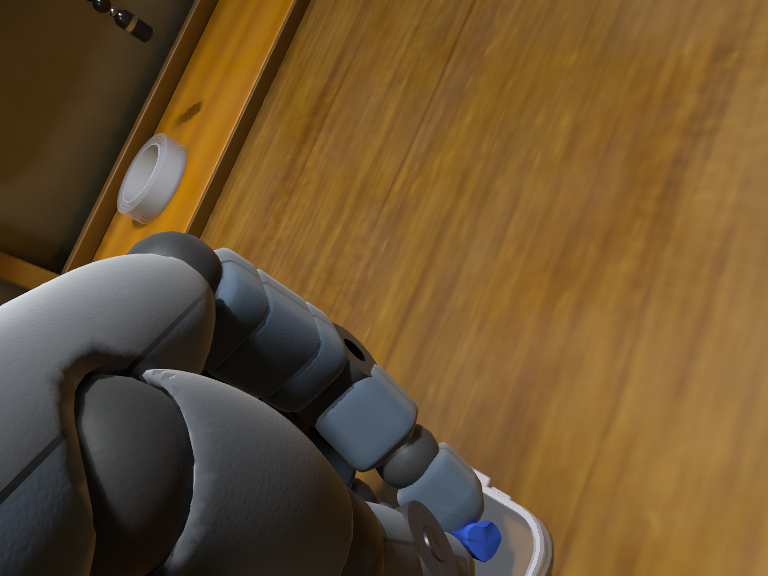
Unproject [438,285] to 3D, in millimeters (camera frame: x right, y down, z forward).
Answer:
(17, -1, 205)

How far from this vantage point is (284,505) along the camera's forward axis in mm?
79

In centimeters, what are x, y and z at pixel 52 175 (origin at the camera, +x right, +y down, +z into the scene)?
(-20.7, -7.0, 41.6)

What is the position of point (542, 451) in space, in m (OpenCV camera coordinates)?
(0.038, 0.039, 0.158)

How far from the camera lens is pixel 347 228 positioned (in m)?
0.251

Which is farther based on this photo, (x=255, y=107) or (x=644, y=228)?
(x=255, y=107)

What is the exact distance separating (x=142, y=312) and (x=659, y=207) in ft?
0.412

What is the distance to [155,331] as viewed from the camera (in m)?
0.086

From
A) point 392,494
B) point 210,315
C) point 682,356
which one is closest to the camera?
point 210,315

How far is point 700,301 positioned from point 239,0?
35.9 cm

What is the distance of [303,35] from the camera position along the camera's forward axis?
347 millimetres

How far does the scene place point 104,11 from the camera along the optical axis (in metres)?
0.324

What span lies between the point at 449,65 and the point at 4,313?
201 mm

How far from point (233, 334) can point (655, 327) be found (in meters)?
0.094

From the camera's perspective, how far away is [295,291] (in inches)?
10.20

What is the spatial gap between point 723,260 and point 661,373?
28mm

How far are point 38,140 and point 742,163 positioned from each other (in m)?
0.395

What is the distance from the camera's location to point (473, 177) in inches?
8.36

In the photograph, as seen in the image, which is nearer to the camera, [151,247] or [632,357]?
[151,247]

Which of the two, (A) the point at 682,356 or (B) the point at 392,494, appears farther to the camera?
(B) the point at 392,494

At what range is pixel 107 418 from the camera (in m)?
0.068

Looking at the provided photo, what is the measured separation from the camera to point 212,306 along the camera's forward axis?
0.342 feet

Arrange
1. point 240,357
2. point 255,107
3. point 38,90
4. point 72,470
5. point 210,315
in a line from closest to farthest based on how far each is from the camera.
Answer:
point 72,470
point 210,315
point 240,357
point 255,107
point 38,90
